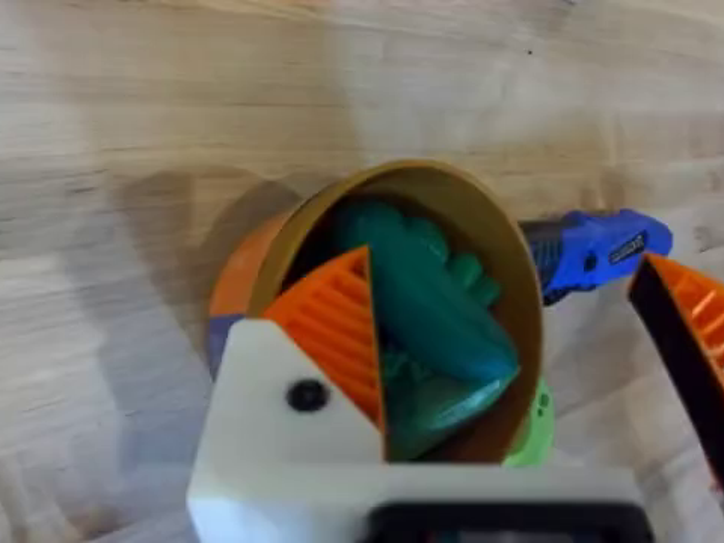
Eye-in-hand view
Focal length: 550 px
What's the range from the camera to the dark green vegetable near column 424, row 309? Use cm.
Around 22.4 centimetres.
In three-dimensional space, how far apart are pixel column 613, row 444 and the dark green vegetable near column 424, row 309? Use cm.
30.2 centimetres or so.
Which is closer to where the photo was taken from, pixel column 180, row 513 or pixel column 702, row 184?
Pixel column 180, row 513 is nearer.
What's the depth of the yellow-rimmed bucket near column 512, row 257 in this frame? Use cm.
It's about 25.6 centimetres away.
Relative to pixel column 397, row 118, how far back does pixel column 613, row 444 sit? Use cm.
By about 8.9 centimetres.
From where this photo was taken, how far away is pixel column 472, row 398? Use cm.
Its depth is about 22.3 centimetres.
